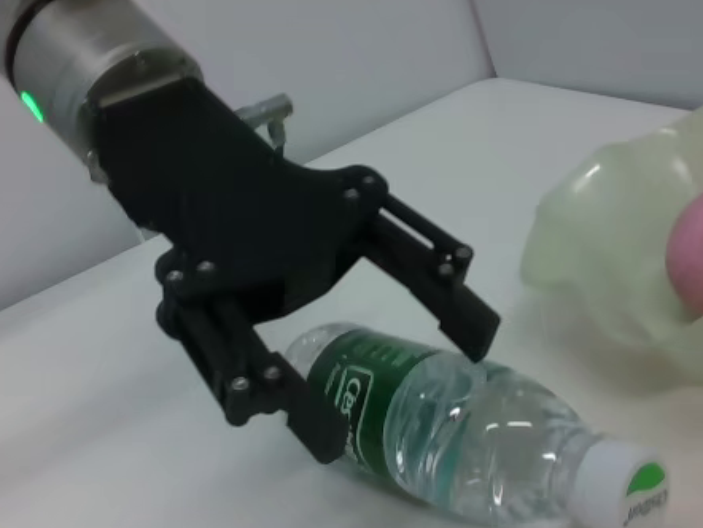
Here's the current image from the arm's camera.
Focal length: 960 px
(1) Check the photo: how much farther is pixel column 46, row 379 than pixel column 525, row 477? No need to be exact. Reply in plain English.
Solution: Something like 299 mm.
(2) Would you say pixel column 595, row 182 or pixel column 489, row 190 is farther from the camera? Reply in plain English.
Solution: Pixel column 489, row 190 is deeper.
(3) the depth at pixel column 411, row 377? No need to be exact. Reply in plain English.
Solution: 372 mm from the camera.
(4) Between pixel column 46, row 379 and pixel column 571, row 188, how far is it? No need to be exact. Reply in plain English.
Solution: Approximately 362 mm.
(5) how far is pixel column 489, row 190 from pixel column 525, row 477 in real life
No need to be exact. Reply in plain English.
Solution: Roughly 350 mm in a straight line.
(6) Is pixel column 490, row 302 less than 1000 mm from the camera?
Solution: yes
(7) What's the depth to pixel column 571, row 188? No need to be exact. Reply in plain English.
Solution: Roughly 486 mm from the viewpoint.
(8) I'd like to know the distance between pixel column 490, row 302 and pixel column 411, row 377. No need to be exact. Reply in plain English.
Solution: ~162 mm
